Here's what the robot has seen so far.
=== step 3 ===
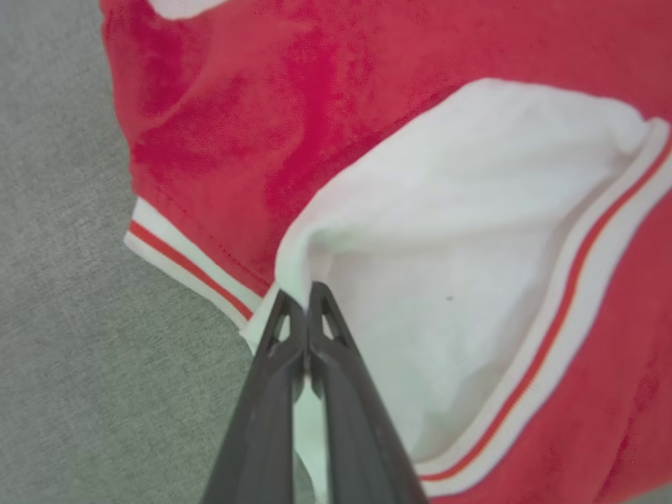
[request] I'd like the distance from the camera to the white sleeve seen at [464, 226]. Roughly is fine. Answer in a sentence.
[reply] It's 0.14 m away.
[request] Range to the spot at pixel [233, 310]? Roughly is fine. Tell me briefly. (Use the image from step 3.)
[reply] 0.14 m from the camera.
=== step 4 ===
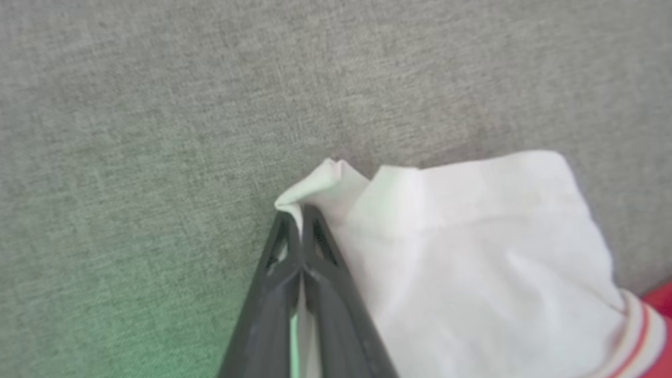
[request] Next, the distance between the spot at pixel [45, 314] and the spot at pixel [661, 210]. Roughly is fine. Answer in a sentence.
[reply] I get 0.21 m.
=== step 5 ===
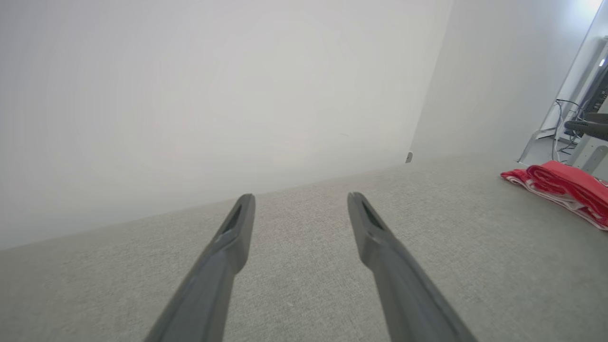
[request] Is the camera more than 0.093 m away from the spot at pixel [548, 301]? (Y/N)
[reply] Y
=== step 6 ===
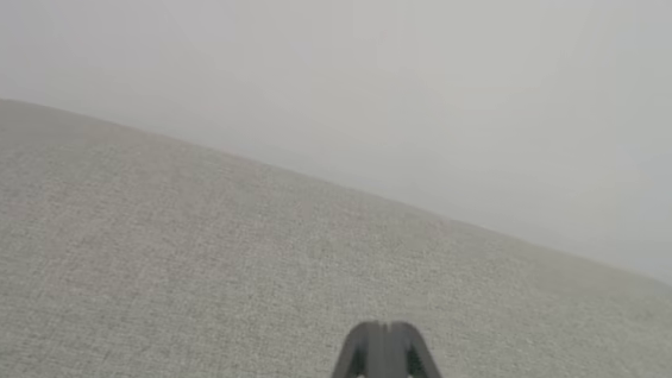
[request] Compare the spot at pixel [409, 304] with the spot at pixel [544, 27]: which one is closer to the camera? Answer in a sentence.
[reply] It looks like the spot at pixel [409, 304] is nearer.
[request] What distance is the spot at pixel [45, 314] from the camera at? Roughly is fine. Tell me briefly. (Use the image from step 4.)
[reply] 0.09 m or so.
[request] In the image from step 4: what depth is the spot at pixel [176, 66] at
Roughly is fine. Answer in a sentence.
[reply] I'd say 0.09 m.
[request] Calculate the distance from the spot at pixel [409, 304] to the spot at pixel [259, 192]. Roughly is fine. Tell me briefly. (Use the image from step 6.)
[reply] About 0.12 m apart.
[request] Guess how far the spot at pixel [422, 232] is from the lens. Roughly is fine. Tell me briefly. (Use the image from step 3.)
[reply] Roughly 0.13 m.
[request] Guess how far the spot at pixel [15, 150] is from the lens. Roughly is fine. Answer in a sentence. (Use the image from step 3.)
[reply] It's roughly 0.15 m from the lens.
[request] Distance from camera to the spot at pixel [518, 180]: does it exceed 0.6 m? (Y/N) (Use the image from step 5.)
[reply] N
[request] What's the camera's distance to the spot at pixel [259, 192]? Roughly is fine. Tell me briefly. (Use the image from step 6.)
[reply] Close to 0.38 m.
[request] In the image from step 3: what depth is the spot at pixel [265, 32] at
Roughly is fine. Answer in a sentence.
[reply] It's 0.14 m away.
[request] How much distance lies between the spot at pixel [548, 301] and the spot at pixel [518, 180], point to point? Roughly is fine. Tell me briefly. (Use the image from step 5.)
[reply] Close to 0.25 m.
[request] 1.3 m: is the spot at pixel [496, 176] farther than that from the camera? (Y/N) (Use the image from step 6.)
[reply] N
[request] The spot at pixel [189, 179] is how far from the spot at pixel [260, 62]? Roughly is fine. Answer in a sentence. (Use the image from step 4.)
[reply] It's about 0.04 m.
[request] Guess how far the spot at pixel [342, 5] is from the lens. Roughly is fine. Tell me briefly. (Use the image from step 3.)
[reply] Estimated at 0.14 m.
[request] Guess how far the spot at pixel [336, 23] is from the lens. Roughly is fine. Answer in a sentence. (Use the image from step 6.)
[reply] The spot at pixel [336, 23] sits about 0.55 m away.
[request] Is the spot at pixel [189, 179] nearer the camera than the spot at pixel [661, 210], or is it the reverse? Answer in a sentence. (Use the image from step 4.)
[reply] The closer one is the spot at pixel [189, 179].
